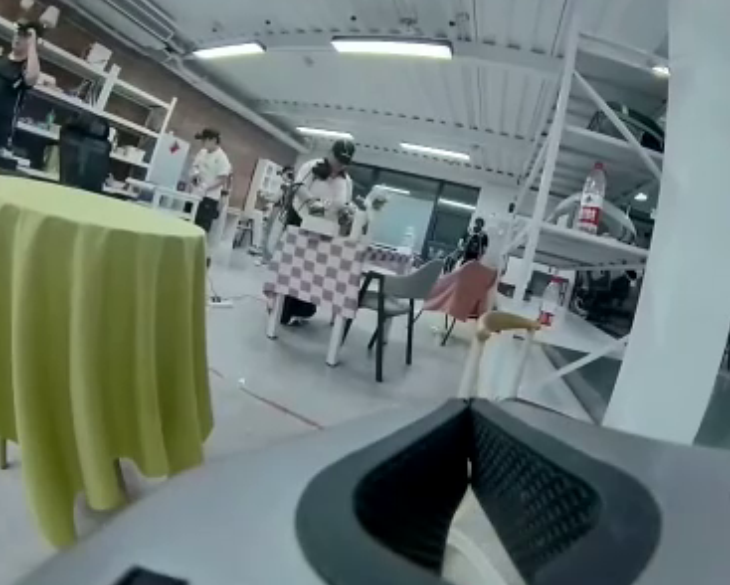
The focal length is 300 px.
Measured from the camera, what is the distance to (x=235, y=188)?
16.952 feet

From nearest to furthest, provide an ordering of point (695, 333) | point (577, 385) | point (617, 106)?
point (695, 333), point (617, 106), point (577, 385)

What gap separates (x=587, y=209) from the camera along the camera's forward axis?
0.92 meters

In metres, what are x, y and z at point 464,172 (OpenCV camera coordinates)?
(1.464, -1.864, 4.200)

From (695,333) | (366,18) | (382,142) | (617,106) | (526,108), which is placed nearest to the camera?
(695,333)

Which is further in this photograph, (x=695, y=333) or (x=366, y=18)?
(x=366, y=18)

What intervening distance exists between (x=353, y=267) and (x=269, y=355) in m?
0.74

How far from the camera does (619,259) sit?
3.481 feet

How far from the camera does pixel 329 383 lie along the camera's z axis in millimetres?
1712

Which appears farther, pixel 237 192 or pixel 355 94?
pixel 237 192

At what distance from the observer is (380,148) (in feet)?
15.62

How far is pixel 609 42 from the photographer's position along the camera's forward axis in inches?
28.37

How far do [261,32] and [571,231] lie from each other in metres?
4.26

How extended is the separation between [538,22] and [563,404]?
2930 millimetres

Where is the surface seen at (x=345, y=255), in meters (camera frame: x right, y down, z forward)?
(-0.121, -0.216, 1.819)

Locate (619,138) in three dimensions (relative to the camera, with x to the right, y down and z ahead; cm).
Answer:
(104.9, -65.9, 86.2)

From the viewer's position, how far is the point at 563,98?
850 mm

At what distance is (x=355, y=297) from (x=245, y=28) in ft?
12.51

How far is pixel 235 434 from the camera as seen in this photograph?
113.2cm

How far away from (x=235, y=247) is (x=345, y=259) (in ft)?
14.47

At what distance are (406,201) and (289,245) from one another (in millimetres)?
2958

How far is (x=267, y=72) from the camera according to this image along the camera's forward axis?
4.08 m

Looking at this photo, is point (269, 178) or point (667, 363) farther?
point (269, 178)
